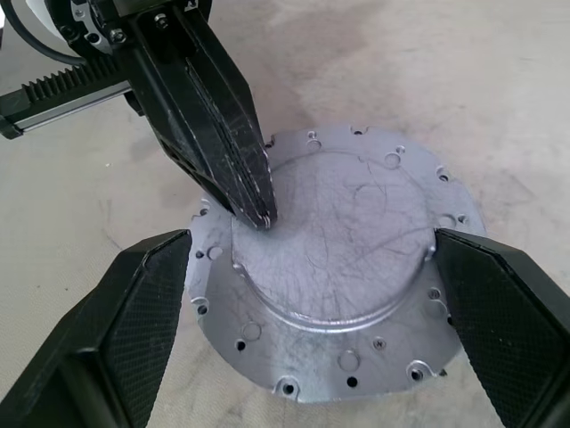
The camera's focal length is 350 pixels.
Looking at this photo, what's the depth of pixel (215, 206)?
11.4 cm
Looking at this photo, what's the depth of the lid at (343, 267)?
9.7 cm
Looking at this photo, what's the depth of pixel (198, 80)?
11.0 cm
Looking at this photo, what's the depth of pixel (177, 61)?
11.0 cm
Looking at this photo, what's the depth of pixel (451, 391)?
11.6 cm
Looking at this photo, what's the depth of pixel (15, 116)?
11.5 cm
